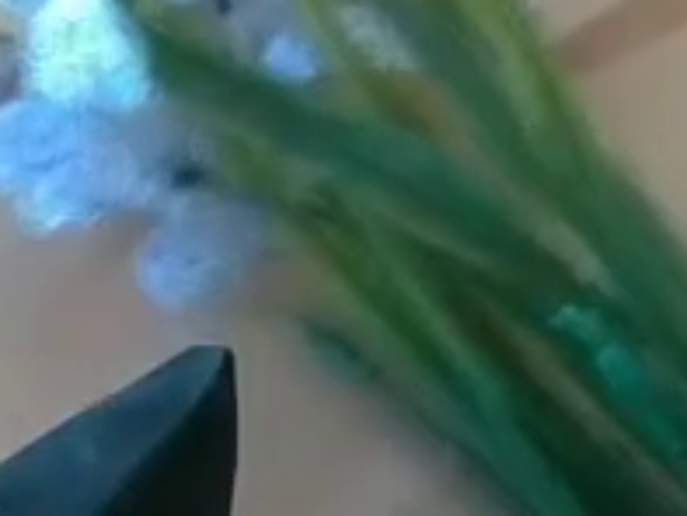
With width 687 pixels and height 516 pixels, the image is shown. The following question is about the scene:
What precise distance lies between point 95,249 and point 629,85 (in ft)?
0.29

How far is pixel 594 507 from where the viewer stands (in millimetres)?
141

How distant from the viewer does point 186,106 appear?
0.460 ft

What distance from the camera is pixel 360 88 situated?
0.14 meters

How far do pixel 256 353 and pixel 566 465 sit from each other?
0.150 ft

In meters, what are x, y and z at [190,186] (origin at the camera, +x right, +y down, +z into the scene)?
(-0.021, -0.010, 0.156)

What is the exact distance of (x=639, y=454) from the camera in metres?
0.14

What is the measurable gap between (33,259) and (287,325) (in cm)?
3.9

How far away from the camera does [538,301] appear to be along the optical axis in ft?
0.45

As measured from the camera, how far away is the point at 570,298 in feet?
0.44

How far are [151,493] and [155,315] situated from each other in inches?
3.30

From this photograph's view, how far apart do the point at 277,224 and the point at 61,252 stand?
34mm

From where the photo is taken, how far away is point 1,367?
0.16 metres

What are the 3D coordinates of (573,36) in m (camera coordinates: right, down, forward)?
(0.039, -0.038, 0.190)

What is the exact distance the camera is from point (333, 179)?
0.463 ft

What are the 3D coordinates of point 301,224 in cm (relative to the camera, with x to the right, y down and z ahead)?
(-0.5, -0.5, 15.3)

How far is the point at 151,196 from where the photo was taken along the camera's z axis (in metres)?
0.16
